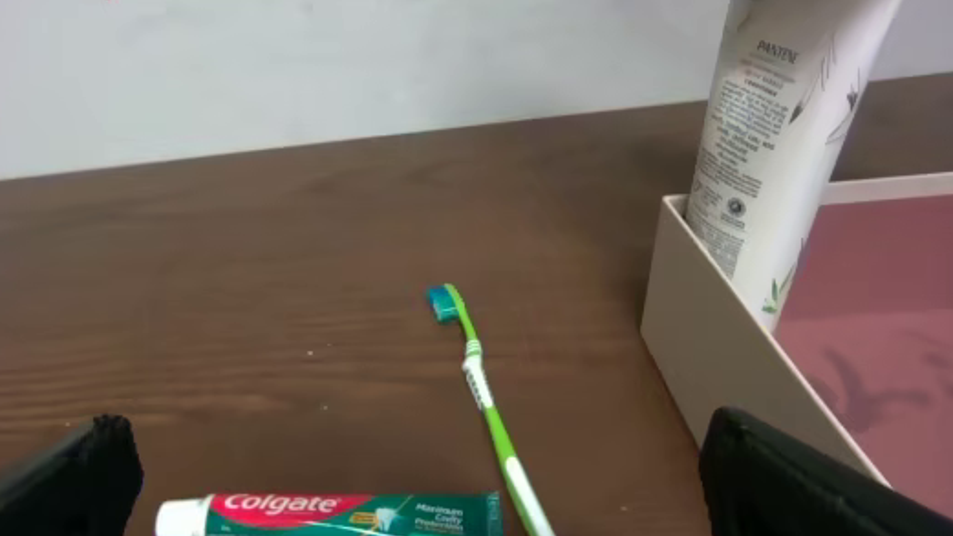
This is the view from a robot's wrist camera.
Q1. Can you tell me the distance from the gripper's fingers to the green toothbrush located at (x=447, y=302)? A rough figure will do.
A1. 11 inches

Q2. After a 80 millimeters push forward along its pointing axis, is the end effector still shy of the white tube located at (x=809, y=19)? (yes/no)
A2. Yes

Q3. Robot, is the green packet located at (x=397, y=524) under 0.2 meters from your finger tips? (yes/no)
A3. Yes

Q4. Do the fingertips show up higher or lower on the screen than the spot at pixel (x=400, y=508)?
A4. Higher

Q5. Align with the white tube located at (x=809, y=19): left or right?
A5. Right

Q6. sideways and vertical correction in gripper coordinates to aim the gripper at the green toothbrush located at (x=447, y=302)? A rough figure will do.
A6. Right 1 inch, down 5 inches

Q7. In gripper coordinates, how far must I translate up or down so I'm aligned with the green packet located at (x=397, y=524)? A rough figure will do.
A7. Down 6 inches

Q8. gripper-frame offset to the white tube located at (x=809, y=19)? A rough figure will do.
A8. Right 6 inches, up 2 inches, forward 6 inches

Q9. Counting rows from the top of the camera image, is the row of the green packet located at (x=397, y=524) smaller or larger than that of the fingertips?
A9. Larger

